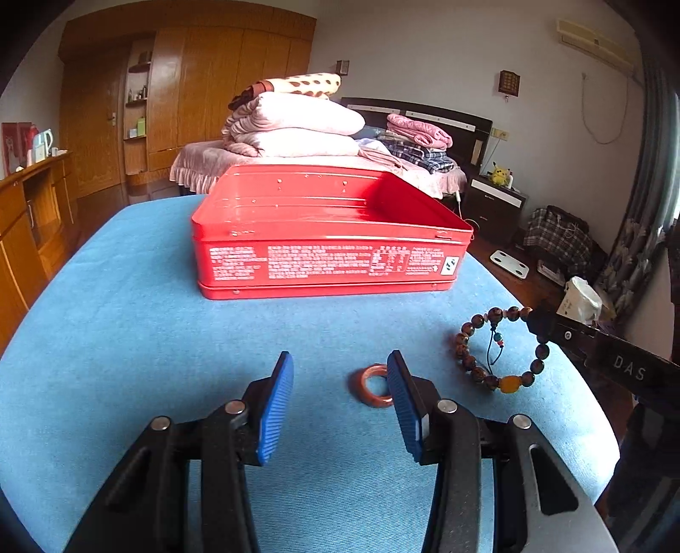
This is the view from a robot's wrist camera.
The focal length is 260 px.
What is the distance between the camera and the wooden wardrobe @ (x=187, y=98)?

About 210.4 cm

What is the distance between the camera and pixel (x=212, y=377)?

About 14.2 cm

What is the distance between the camera and pixel (x=434, y=113)?

About 206.3 cm

What is the distance between the camera and pixel (x=169, y=388)?

About 12.8 cm

What is the distance between the camera and pixel (x=284, y=371)?

About 10.3 cm

